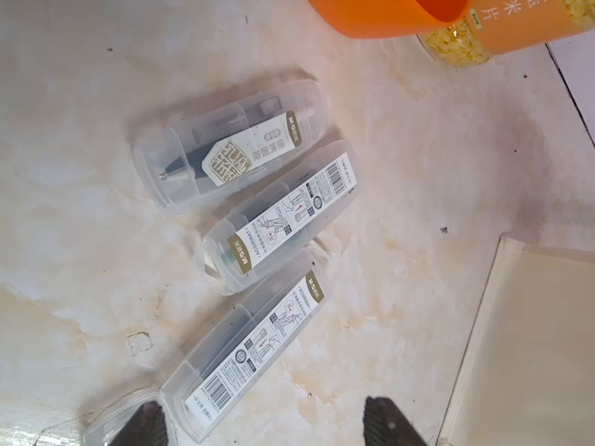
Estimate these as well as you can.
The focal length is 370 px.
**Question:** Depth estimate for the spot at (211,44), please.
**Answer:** ~21.9 centimeters

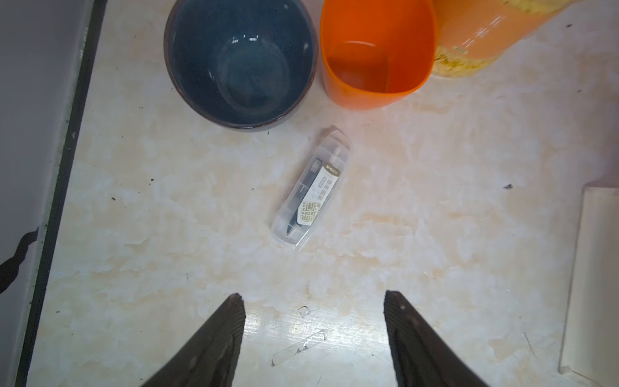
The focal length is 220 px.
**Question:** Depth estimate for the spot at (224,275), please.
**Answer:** ~25.2 centimeters

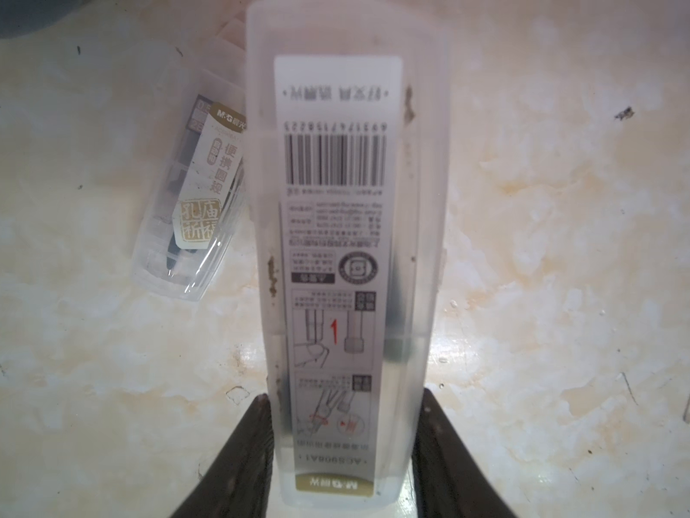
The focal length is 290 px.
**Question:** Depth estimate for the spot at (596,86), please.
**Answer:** ~17.9 centimeters

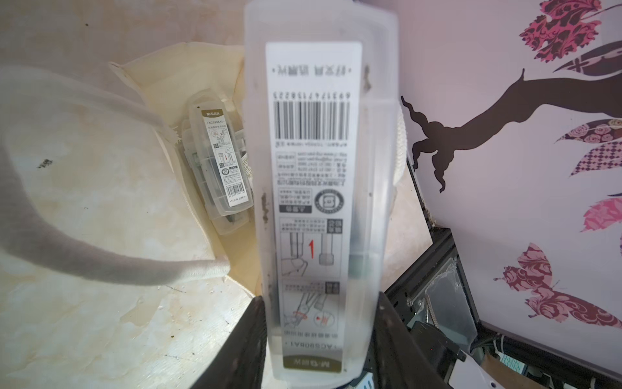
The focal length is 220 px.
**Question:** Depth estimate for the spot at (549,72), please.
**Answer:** ~34.7 centimeters

